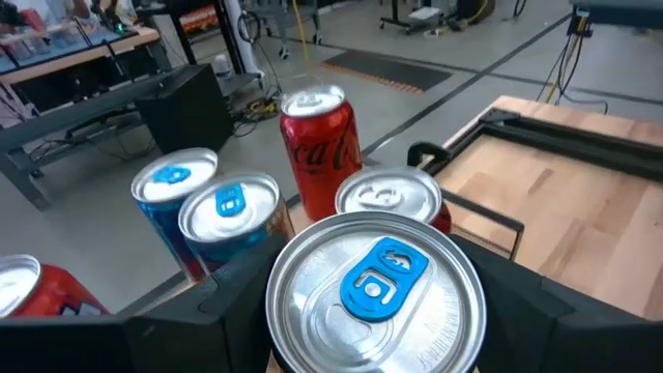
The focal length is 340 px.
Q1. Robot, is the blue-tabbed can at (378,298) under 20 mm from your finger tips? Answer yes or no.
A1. No

